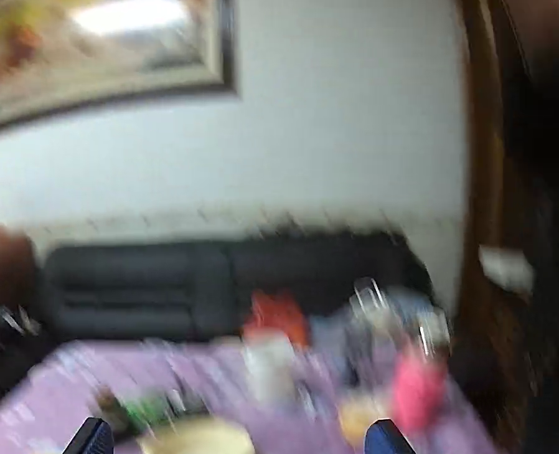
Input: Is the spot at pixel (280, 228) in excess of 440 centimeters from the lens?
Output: no
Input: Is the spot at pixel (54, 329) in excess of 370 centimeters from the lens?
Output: no
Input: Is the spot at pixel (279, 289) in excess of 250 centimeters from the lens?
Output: no
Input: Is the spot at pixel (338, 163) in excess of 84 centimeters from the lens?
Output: yes
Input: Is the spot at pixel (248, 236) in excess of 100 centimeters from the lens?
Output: yes
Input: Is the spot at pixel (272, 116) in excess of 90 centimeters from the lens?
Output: yes
